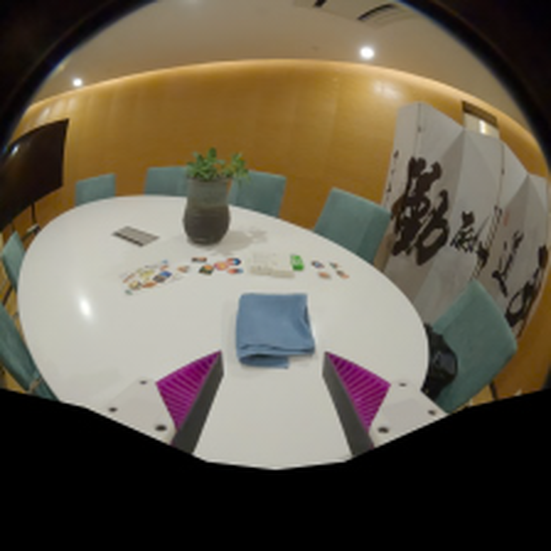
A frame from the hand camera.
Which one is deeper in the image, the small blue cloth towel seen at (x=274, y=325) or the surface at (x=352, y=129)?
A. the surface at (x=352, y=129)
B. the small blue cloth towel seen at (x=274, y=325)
A.

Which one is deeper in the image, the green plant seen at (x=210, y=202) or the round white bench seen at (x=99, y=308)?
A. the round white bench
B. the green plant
B.

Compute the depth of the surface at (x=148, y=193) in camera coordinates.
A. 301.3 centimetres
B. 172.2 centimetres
B.

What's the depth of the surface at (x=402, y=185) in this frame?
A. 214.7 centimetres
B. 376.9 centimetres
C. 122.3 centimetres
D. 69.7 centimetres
C.

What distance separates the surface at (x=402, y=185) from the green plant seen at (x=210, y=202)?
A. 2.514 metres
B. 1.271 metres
B.

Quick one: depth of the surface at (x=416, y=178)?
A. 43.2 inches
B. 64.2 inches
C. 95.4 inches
A.

